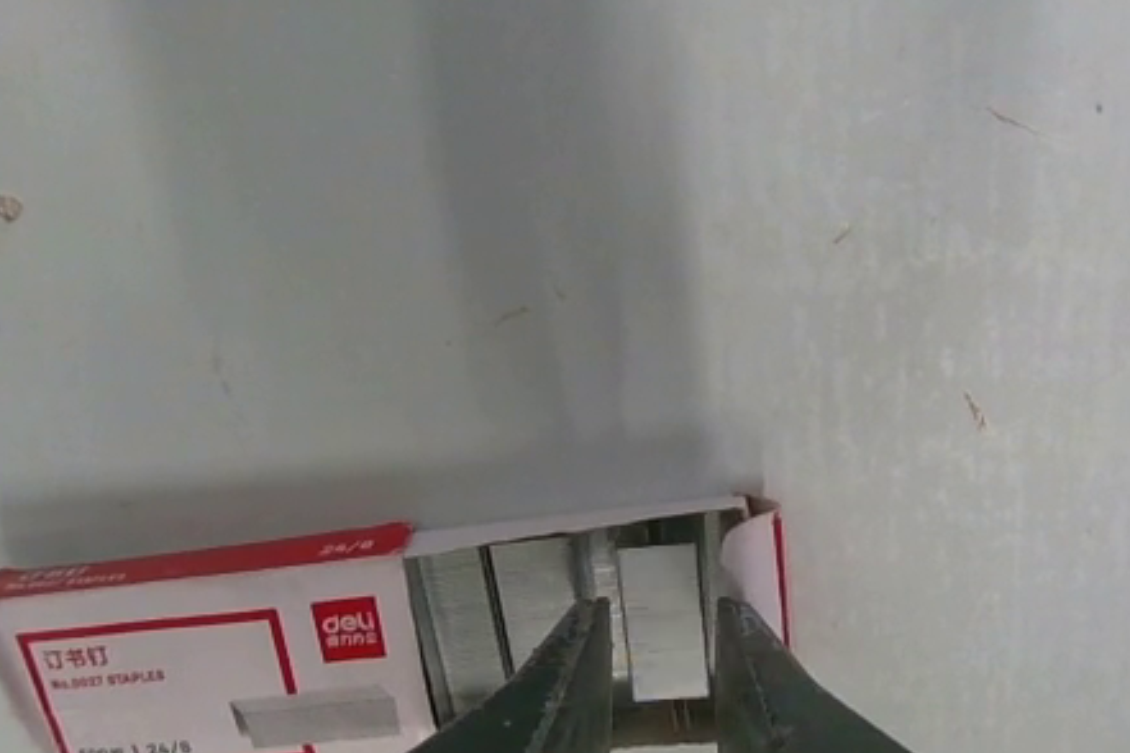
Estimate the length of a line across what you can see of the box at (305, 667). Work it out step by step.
Physical size: about 12.5 cm
Edge pixels: (12, 703), (783, 609)
Size in pixels = sqrt((783 - 12)^2 + (703 - 609)^2) = 777 px
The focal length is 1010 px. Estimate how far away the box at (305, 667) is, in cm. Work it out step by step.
Distance = focal length * physical size / size in pixels = 1010 * 12.5 / 777 = 16.2 cm
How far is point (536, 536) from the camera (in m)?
0.16
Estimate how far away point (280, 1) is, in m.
0.14
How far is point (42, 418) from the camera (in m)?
0.15
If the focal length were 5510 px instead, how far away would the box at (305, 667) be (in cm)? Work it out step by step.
Distance = focal length * physical size / size in pixels = 5510 * 12.5 / 777 = 88.6 cm
